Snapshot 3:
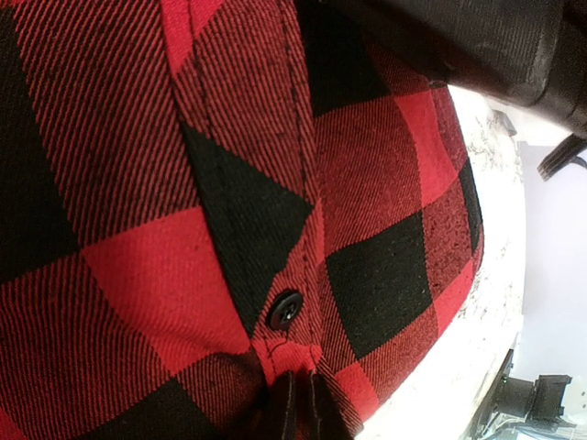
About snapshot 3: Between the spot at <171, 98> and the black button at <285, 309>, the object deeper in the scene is the black button at <285, 309>.
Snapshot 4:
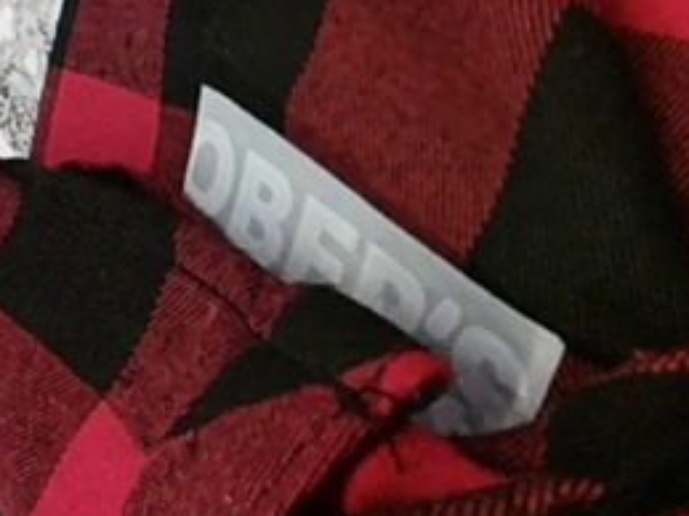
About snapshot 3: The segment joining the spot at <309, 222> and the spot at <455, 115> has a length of 11 cm.
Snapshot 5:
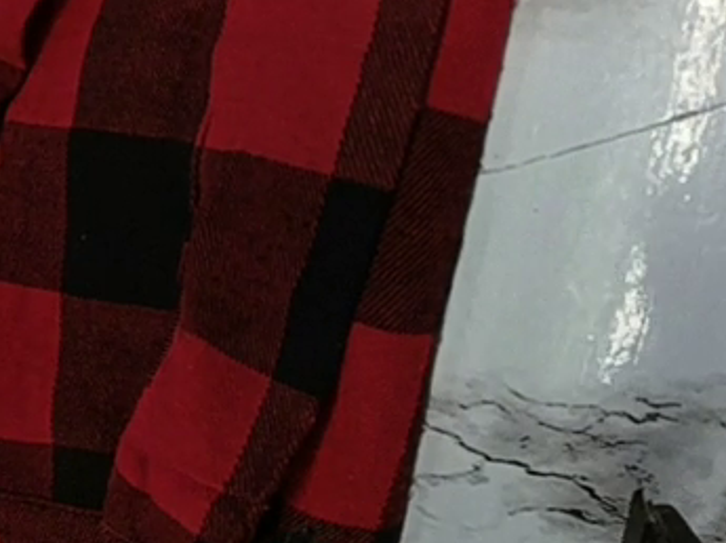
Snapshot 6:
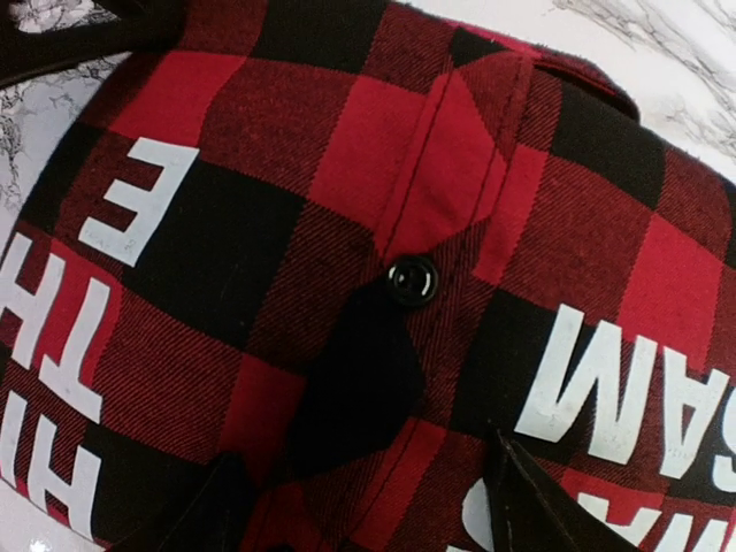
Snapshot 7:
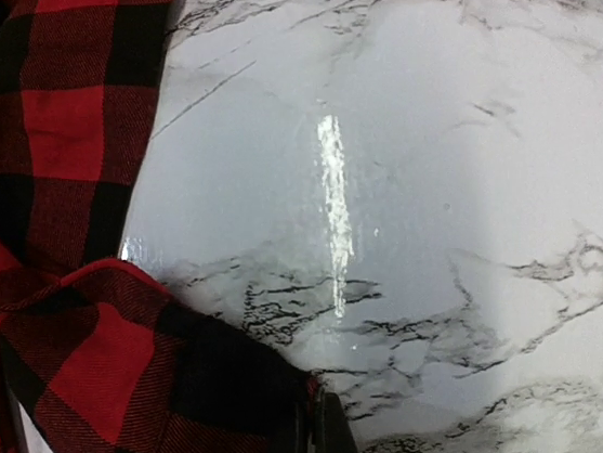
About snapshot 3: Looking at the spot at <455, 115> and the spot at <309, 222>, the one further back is the spot at <455, 115>.
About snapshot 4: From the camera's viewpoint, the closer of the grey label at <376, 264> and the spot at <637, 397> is the spot at <637, 397>.
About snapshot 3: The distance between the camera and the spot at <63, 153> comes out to 4 cm.
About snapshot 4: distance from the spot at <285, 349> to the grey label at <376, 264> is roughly 2 cm
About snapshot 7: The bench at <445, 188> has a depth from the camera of 10 cm.
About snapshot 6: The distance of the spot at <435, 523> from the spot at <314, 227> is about 8 cm.
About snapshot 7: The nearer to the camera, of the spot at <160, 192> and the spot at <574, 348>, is the spot at <574, 348>.
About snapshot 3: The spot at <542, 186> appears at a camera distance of 45 cm.
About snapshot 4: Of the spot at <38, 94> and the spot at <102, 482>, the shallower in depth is the spot at <102, 482>.
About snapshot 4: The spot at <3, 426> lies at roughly 13 cm from the camera.
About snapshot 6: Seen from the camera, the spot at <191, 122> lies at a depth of 10 cm.
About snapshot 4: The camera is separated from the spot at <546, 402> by 10 cm.
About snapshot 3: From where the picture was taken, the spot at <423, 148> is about 11 cm away.
